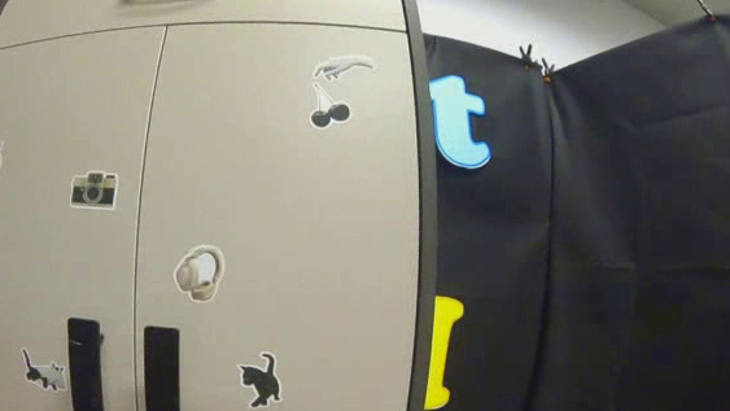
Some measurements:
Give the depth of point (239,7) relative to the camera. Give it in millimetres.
Estimated at 362 mm.
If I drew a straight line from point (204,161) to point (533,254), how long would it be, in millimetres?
Straight line: 785 mm.
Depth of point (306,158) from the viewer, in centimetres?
Estimated at 34.5 cm.
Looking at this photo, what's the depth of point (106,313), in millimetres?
Point (106,313) sits about 278 mm away.
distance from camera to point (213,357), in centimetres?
29.0 cm.
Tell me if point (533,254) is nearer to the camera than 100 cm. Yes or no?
Yes
